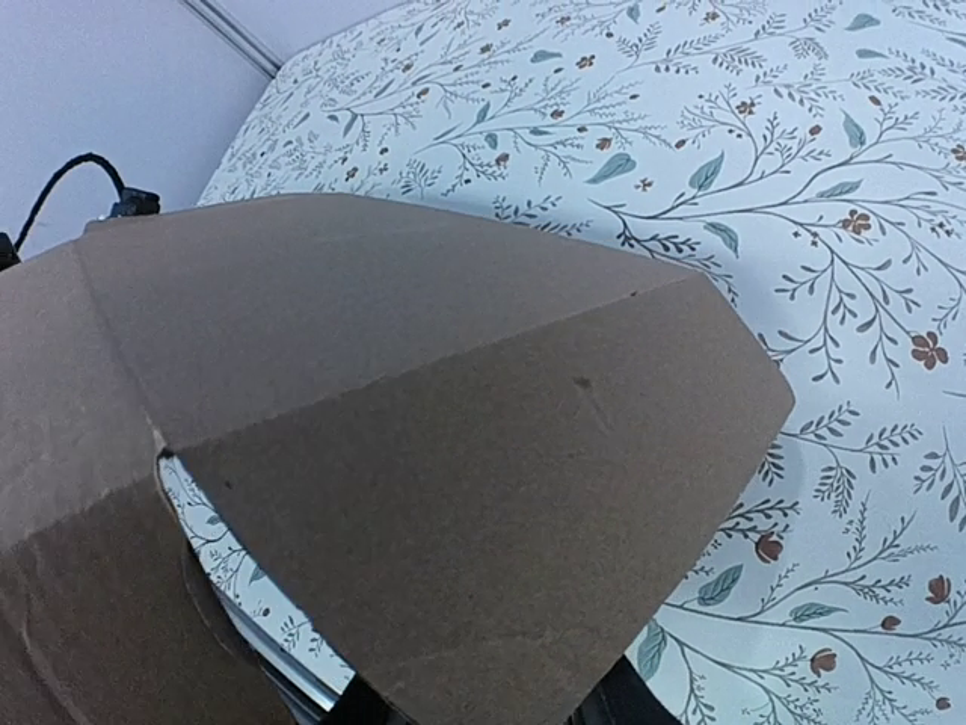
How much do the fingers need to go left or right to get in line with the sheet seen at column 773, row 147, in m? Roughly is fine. 0.17 to the right
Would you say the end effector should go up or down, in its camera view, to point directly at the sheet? up
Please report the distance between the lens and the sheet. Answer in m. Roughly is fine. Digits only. 0.25
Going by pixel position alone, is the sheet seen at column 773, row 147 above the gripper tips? yes
